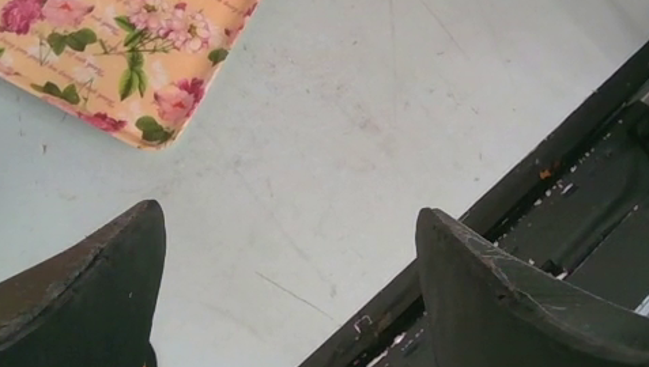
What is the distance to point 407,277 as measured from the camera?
1.554 ft

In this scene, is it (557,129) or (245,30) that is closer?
(245,30)

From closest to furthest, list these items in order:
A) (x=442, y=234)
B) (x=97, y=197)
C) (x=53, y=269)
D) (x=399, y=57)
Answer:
(x=53, y=269), (x=442, y=234), (x=97, y=197), (x=399, y=57)

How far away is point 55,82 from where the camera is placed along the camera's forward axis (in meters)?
0.43

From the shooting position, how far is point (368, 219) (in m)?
0.47

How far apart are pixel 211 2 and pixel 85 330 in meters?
0.42

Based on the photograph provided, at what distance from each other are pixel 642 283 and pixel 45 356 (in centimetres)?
52.8

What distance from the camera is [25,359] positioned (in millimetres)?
72

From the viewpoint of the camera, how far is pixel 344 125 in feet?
1.58

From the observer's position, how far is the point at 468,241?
4.50 inches

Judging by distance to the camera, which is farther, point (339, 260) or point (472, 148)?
point (472, 148)

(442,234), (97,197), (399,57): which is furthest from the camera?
(399,57)

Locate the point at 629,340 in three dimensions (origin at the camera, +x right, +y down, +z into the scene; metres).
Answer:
(0.035, 0.018, 0.069)

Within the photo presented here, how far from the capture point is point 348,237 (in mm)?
467

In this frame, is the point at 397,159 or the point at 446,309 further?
the point at 397,159

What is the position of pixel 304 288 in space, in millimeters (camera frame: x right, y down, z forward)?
(-16, 80, 453)

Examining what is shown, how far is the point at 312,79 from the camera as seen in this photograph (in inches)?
18.96

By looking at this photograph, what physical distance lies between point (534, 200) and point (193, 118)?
0.958ft

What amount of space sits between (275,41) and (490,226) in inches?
9.28

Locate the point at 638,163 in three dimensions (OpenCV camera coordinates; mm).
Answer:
(276, -18, 526)

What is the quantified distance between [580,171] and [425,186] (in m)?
0.14

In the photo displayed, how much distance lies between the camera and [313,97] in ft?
1.57

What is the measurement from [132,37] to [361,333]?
293 mm
